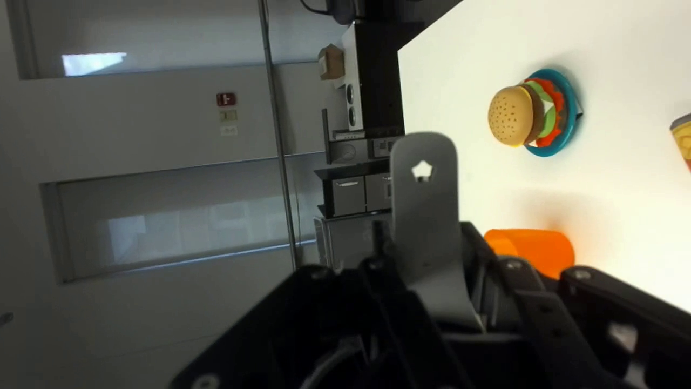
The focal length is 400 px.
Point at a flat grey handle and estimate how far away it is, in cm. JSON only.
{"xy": [426, 216], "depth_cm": 14.3}
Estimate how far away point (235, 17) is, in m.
3.05
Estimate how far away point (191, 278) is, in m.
3.17
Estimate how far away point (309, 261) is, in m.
3.34
